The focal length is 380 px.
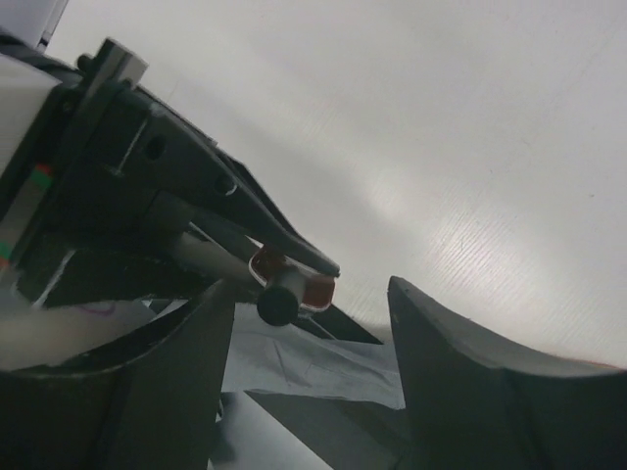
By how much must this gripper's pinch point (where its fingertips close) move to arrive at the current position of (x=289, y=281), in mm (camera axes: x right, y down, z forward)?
(-8, -2, -9)

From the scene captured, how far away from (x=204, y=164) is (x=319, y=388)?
0.35m

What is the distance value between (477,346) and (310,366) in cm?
36.2

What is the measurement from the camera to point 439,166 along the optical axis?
0.42 metres

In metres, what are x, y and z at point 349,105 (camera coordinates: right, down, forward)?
(0.040, -0.154, 0.436)

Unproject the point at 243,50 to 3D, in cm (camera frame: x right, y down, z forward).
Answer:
(-8.7, -23.1, 46.2)

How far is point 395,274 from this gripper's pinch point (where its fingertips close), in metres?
0.31

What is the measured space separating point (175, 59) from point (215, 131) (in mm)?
108

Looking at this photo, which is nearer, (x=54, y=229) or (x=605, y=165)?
(x=54, y=229)

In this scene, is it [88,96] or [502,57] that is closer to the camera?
[88,96]

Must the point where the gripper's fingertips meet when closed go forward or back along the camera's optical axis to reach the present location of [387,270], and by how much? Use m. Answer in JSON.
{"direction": "forward", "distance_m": 0.292}

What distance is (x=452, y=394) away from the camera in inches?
3.20

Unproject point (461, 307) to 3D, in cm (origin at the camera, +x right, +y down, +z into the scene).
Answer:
(16.4, 7.5, 42.4)

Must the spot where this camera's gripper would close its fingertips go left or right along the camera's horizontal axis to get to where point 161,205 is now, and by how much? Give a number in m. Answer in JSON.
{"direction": "left", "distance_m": 0.061}

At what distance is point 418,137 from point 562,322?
24.9 centimetres

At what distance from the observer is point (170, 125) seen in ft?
0.37

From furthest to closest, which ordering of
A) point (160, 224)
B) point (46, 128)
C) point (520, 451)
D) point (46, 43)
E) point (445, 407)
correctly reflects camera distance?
point (46, 43) → point (160, 224) → point (46, 128) → point (445, 407) → point (520, 451)

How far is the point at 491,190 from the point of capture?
0.41 m

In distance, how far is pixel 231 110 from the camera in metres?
0.47

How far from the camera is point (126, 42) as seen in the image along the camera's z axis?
1.652 ft

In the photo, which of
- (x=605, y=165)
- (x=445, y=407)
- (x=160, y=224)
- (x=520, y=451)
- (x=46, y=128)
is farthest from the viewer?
(x=605, y=165)

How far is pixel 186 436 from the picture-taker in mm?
94

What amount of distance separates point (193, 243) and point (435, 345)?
0.400 ft

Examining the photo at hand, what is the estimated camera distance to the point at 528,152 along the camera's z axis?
0.39m

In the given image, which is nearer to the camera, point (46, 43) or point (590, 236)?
point (590, 236)

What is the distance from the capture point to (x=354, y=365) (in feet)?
1.35

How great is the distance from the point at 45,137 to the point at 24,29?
0.62m
